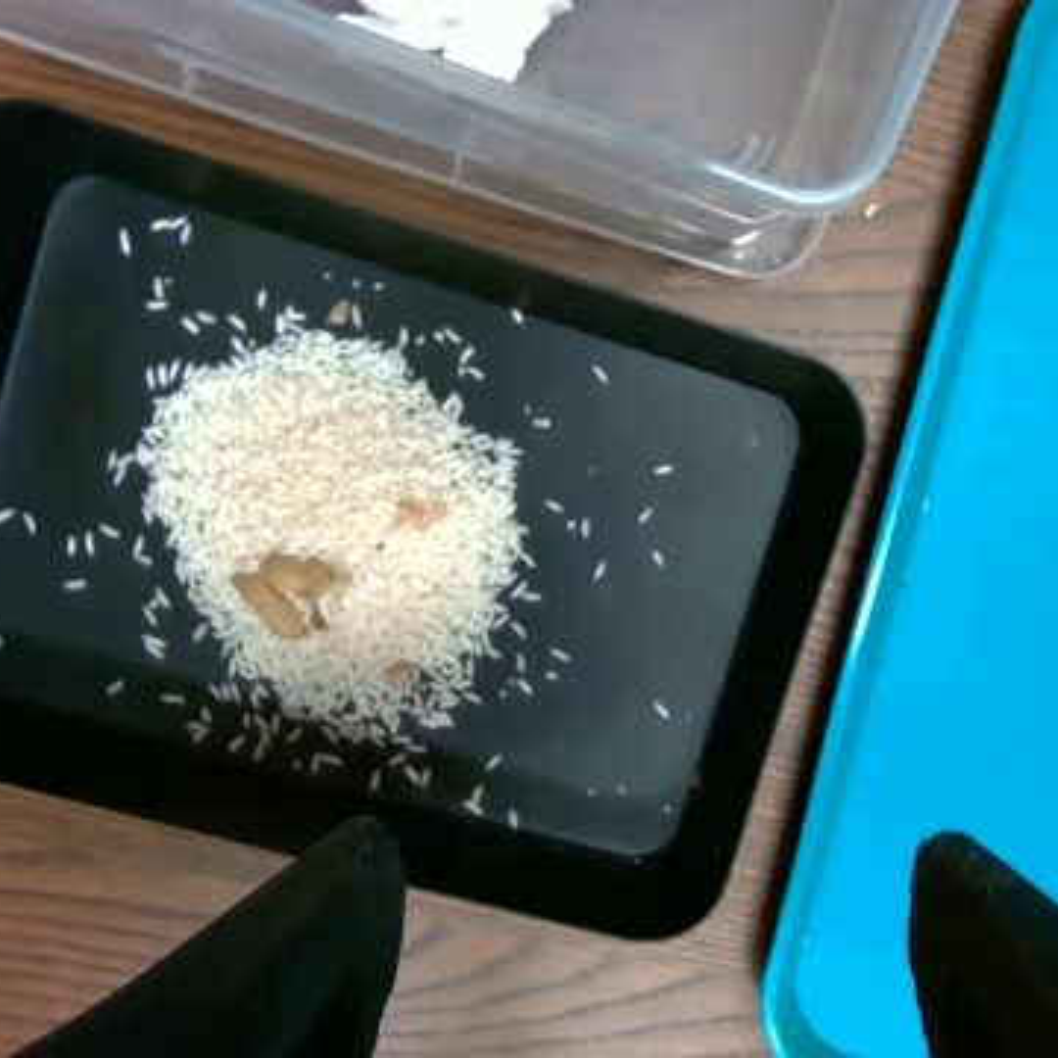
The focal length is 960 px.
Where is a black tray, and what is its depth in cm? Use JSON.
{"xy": [27, 336], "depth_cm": 29.2}
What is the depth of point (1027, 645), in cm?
33.5
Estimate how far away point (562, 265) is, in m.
0.309
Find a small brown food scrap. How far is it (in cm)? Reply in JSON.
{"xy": [268, 603], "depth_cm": 30.5}
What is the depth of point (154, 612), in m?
0.303
